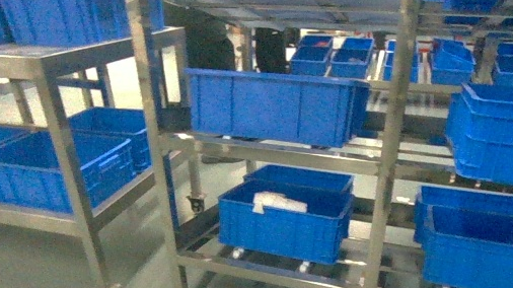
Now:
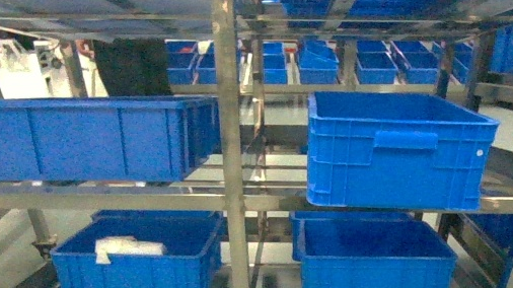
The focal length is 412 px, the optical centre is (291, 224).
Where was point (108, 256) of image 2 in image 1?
[263, 207]
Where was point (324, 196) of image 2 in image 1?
[474, 170]
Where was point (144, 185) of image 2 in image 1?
[310, 147]
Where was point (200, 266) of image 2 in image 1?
[337, 227]
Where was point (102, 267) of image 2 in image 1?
[256, 216]
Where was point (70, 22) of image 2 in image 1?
[261, 12]
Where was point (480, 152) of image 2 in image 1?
out of view
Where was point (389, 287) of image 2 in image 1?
[512, 275]
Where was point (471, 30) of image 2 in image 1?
out of view
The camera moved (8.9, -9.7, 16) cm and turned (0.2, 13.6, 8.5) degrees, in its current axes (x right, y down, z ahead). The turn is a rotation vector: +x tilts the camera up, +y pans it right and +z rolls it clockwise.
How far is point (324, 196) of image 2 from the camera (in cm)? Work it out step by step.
Same point in image 1: (474, 170)
Lens distortion: small
Without the rotation = (474, 170) rotated by (-0.2, -13.6, -8.5) degrees = (358, 157)
Disparity in y = 157 - 196 = -39 px
Pixels from centre = 157 - 224 = -67 px
Depth = (focal length · move down - pixels from centre · move ahead) / disparity = (412 · (-9.7) - (-67) · 16) / (-39) = (-3996.4 - (-1072)) / (-39) = -2924.4 / (-39) = 75.0 cm
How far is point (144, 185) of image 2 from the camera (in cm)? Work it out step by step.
Same point in image 1: (310, 147)
Lens distortion: small
Without the rotation = (310, 147) rotated by (-0.2, -13.6, -8.5) degrees = (200, 152)
Disparity in x = 200 - 144 = 56 px
Pixels from centre = 200 - 291 = -91 px
Depth = (focal length · move right - pixels from centre · move ahead) / disparity = (412 · 8.9 - (-91) · 16) / 56 = (3666.8 - (-1456)) / 56 = 5122.8 / 56 = 91.5 cm
